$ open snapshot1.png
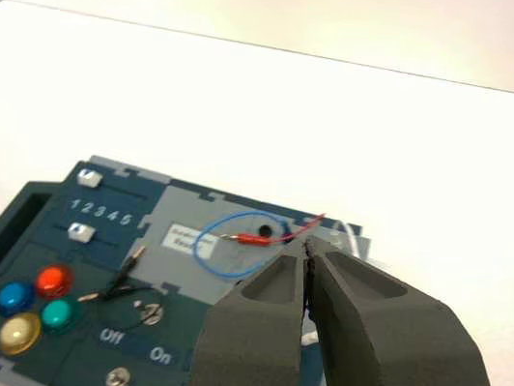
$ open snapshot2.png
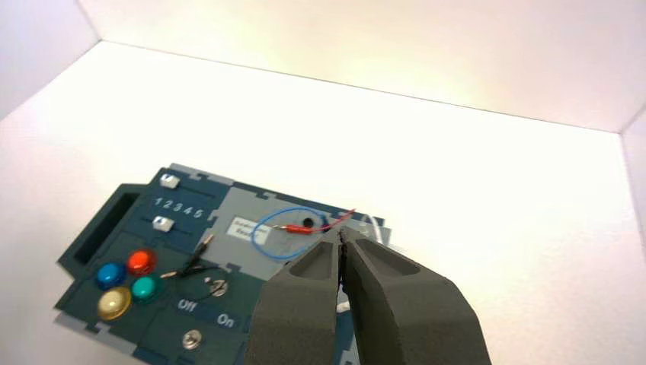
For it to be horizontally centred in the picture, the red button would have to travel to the right.
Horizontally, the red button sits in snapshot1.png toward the left.
